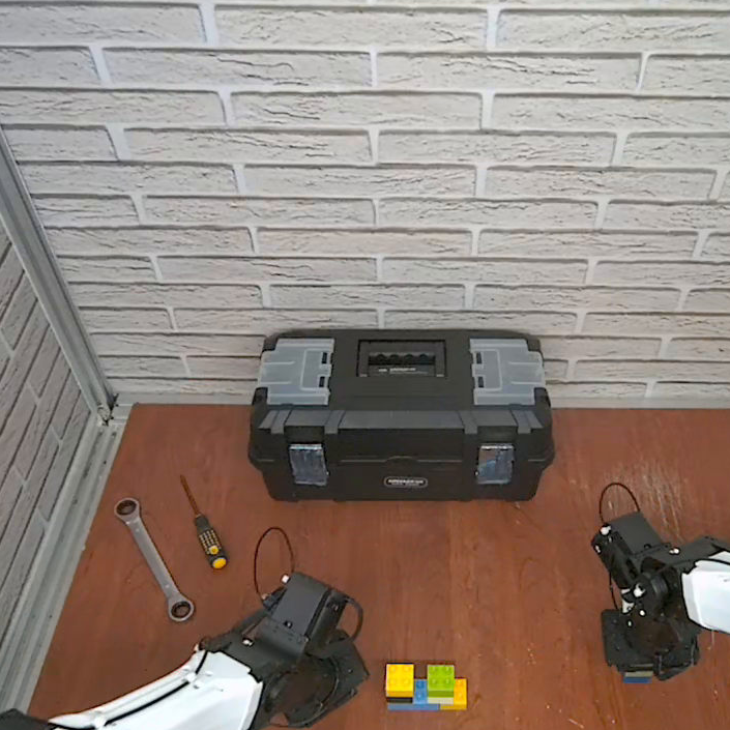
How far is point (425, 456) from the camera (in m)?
1.014
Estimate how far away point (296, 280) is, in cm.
109.8
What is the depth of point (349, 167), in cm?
96.6
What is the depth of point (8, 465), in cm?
99.9
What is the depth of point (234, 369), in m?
1.217
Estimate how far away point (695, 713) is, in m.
0.908
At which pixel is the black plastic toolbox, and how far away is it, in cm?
(338, 415), 97.0 cm
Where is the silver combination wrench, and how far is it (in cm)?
(178, 608), 98.6 cm
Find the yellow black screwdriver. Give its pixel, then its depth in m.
(209, 542), 1.025 m
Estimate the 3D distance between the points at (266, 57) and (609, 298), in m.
0.568
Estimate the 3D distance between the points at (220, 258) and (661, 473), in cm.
72.5
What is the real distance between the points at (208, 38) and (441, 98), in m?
0.271
